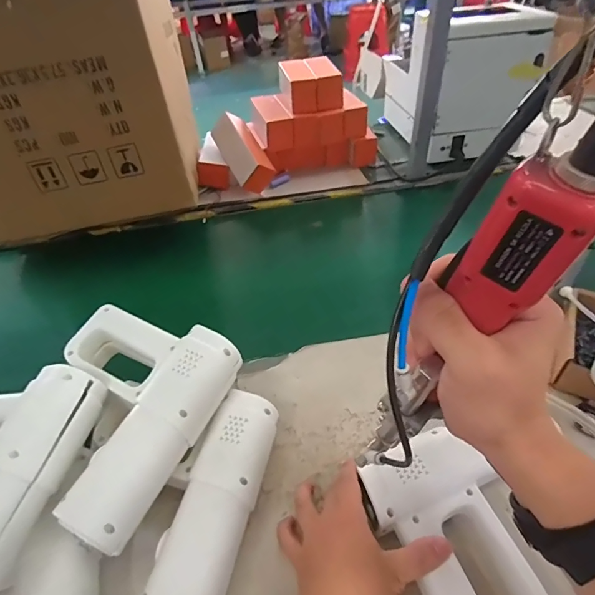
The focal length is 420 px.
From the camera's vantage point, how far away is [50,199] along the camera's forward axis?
0.722 m

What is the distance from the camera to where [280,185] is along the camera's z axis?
922mm

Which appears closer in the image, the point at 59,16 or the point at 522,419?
the point at 522,419

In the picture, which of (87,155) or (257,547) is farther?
(87,155)

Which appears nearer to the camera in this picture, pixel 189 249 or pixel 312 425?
pixel 312 425

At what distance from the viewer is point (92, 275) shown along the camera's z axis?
2.807 feet

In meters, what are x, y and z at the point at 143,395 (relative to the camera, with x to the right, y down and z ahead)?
(-0.150, 0.095, 0.407)

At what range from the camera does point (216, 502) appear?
14.95 inches

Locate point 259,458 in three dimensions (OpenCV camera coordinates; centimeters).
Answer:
(-3.9, 16.2, 42.0)

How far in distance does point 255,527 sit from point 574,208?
39.8 centimetres

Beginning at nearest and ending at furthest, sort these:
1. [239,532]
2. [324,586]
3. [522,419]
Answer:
[522,419], [324,586], [239,532]

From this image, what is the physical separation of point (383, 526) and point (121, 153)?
0.670 metres

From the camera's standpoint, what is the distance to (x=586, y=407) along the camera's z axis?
19.12 inches

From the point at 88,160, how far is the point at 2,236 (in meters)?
0.223

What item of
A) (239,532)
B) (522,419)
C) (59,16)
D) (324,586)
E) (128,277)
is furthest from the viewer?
(128,277)

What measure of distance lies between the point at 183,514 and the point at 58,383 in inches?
6.66

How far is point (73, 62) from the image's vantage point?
61.8 centimetres

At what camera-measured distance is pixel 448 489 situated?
0.386 m

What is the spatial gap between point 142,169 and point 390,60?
70.8 centimetres

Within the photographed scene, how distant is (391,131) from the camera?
1103 mm

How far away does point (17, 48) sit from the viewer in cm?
59.4

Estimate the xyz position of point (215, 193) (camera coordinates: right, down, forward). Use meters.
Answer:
(-0.181, -0.231, 0.920)

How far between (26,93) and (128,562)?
2.142 feet
